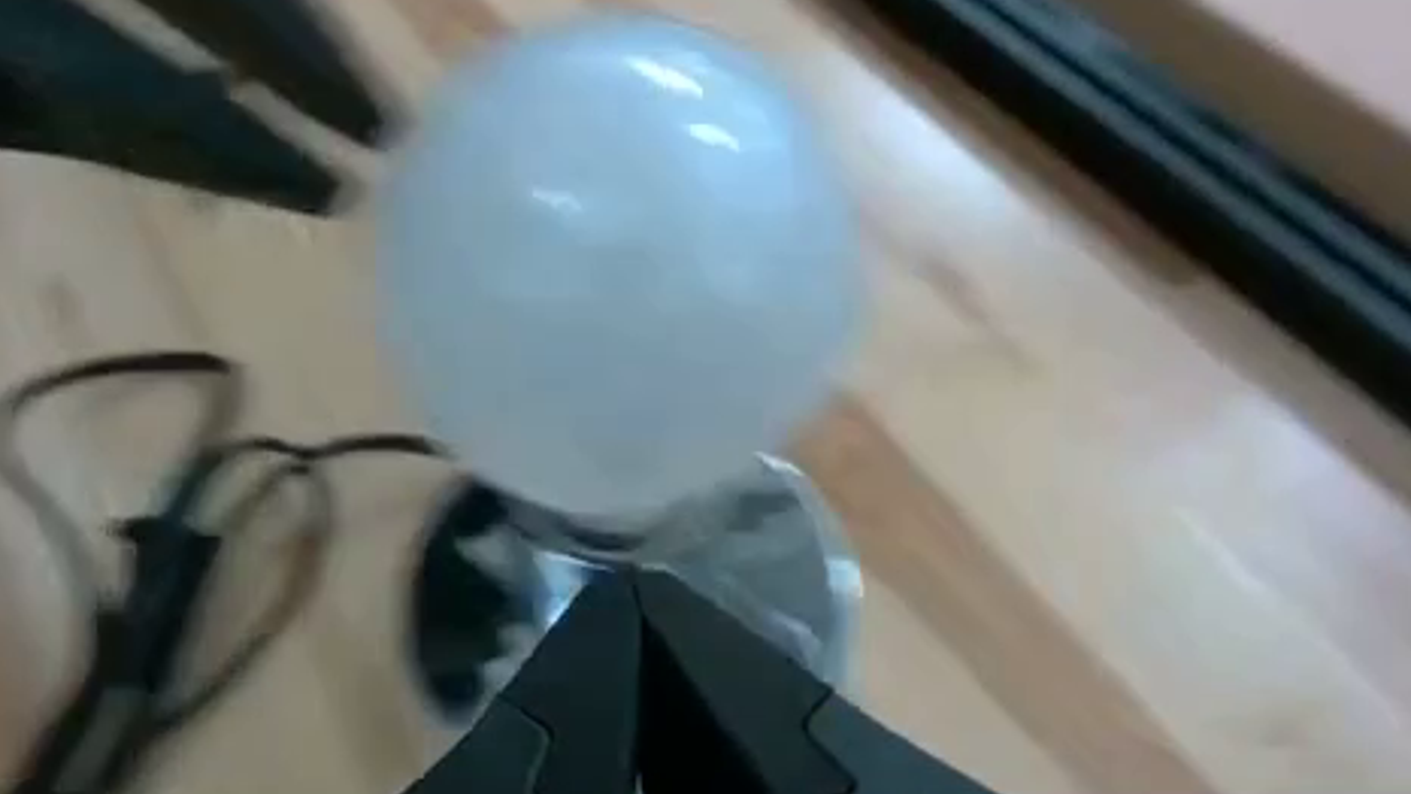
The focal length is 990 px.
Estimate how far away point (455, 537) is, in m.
0.241
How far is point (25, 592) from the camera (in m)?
0.247
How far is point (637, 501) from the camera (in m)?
0.121
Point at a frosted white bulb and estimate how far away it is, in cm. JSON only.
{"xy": [619, 250], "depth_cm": 10.7}
